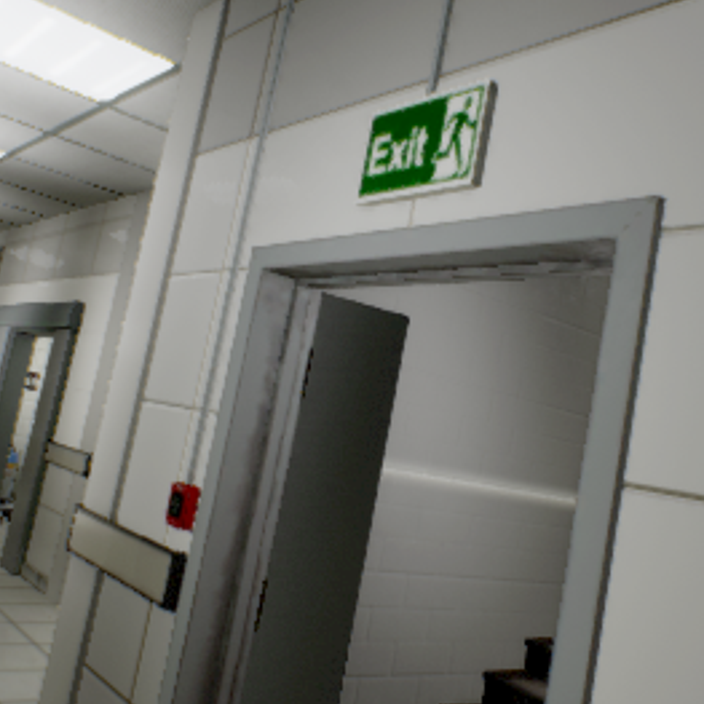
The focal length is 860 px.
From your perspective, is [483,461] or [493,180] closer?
[493,180]

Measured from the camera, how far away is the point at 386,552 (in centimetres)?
422

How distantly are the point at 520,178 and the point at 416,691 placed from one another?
3188 millimetres

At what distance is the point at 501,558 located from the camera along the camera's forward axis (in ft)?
15.5

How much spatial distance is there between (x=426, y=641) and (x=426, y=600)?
208 millimetres

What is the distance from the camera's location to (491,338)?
4.61 metres

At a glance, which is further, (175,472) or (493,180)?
(175,472)

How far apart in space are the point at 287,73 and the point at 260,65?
23cm

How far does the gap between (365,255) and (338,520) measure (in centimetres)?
106

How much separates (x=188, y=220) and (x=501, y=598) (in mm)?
2729

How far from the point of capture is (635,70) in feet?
5.86

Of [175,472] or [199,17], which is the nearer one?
[175,472]

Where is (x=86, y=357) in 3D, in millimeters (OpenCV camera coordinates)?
(-2210, 41, 7302)

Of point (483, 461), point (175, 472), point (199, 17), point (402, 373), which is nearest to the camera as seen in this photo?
point (175, 472)

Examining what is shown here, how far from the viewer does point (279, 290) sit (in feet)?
9.34

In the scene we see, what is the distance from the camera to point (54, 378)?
7.58m

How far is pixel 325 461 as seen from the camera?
2969 millimetres

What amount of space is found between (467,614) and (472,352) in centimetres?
140

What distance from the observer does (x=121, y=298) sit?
272 inches

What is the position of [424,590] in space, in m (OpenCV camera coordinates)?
(0.38, 1.21, 4.37)

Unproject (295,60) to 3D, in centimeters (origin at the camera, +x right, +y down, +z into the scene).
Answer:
(-19, -102, 299)

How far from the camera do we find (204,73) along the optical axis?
138 inches

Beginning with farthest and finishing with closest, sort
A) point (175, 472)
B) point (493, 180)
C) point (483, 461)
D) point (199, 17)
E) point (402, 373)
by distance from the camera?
point (483, 461) → point (402, 373) → point (199, 17) → point (175, 472) → point (493, 180)
